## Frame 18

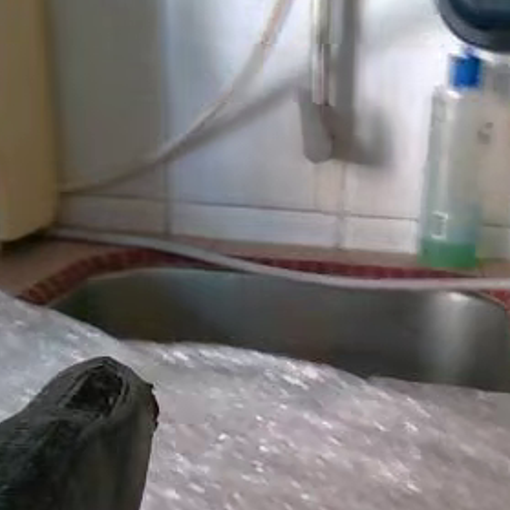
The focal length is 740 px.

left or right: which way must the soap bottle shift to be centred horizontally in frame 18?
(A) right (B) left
(B)
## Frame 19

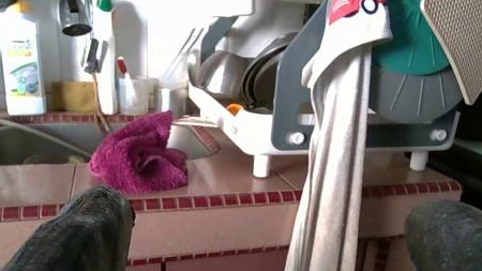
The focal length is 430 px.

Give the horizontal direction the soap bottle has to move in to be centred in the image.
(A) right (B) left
(A)
